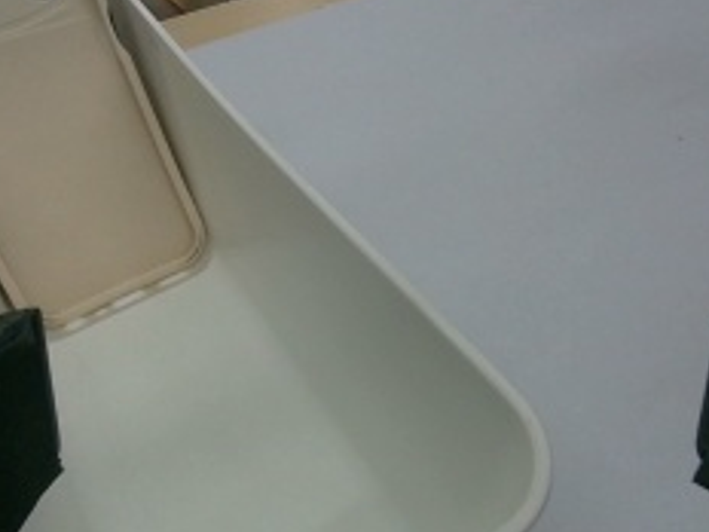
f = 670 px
### How far is pixel (200, 377) from me, looking through this camera, in centimetres? Use a full sentence.
Measured from the camera, pixel (200, 377) is 24.3 cm away.

### Of pixel (1, 44) and pixel (487, 466), which sits deeper in the scene? Use a full sentence.
Of pixel (1, 44) and pixel (487, 466), the one farther from the camera is pixel (1, 44).

### Depth difference? pixel (462, 105) vs. pixel (417, 493). [centimetres] Use a full sentence.
The extra depth of pixel (462, 105) over pixel (417, 493) is 19.0 cm.

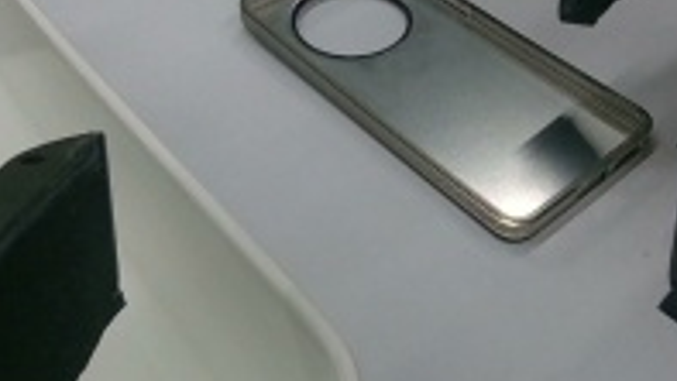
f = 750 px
### How far is pixel (225, 303) from me, looking through this camera, in centimetres? Use a full sentence.
Measured from the camera, pixel (225, 303) is 16.2 cm away.

### Of pixel (627, 200) and pixel (585, 351), which sits deeper in the scene? Use a full sentence.
Of pixel (627, 200) and pixel (585, 351), the one farther from the camera is pixel (627, 200).

